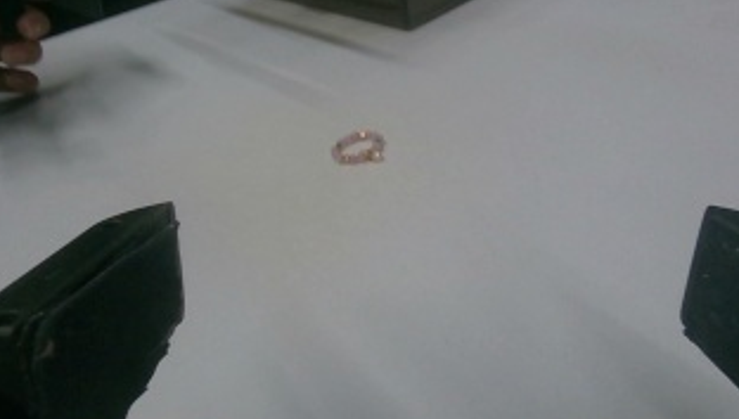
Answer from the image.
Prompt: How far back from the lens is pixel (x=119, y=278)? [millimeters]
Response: roughly 72mm

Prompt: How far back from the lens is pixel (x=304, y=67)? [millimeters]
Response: roughly 368mm

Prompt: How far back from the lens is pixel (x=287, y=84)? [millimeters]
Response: roughly 350mm

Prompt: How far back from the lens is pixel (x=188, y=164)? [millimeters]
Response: roughly 293mm

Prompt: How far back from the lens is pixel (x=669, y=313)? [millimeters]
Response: roughly 168mm

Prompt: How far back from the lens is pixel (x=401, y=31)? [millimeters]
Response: roughly 387mm

